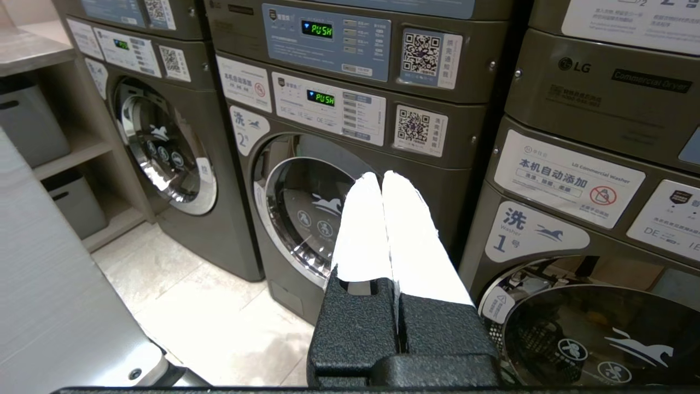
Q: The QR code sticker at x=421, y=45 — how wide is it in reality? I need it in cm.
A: About 6 cm
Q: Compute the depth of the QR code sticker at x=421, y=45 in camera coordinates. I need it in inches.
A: About 23 in
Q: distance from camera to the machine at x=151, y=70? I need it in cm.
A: About 104 cm
